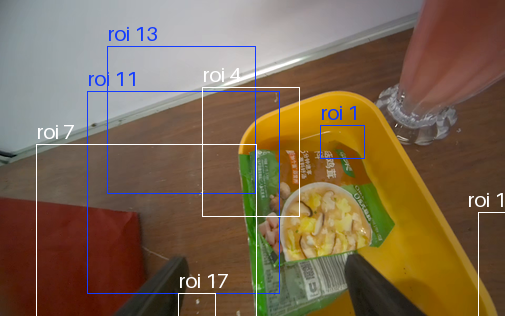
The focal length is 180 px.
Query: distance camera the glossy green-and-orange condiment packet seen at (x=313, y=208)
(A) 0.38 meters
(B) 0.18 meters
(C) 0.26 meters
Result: (B) 0.18 meters
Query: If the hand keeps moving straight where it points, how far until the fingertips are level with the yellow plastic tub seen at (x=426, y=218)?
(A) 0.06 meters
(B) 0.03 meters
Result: (A) 0.06 meters
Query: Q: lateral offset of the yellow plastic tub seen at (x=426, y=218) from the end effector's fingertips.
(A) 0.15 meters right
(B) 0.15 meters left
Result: (A) 0.15 meters right
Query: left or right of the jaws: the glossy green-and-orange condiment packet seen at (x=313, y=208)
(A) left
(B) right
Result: (B) right
